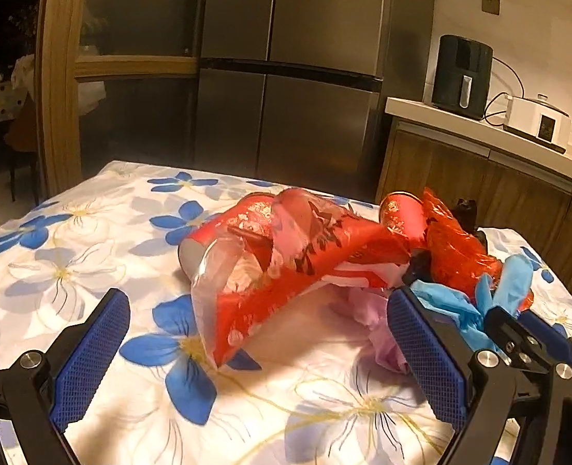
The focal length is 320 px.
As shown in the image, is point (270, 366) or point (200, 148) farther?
point (200, 148)

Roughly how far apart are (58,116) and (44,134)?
2.90 inches

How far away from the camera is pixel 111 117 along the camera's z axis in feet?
3.229

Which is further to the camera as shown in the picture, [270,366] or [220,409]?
[270,366]

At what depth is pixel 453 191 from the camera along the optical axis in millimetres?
848

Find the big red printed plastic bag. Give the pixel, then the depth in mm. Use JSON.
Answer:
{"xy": [291, 261], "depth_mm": 142}

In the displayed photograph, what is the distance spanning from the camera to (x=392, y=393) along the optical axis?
187 millimetres

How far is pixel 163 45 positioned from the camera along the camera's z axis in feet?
3.407

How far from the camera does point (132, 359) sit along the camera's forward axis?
0.560 ft

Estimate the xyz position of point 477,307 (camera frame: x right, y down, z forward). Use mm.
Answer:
(124, 50, 176)

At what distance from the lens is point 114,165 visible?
489 mm

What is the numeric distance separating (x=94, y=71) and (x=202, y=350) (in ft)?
3.321

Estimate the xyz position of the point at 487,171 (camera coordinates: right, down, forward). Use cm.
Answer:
(57.9, -15.9, 76.7)

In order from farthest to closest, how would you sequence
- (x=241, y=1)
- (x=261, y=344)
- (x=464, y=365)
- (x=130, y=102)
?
1. (x=130, y=102)
2. (x=241, y=1)
3. (x=261, y=344)
4. (x=464, y=365)

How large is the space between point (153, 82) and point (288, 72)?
0.563m

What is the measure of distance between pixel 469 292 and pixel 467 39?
3.807 feet

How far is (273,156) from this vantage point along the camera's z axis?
101.6cm

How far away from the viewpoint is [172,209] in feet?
1.181
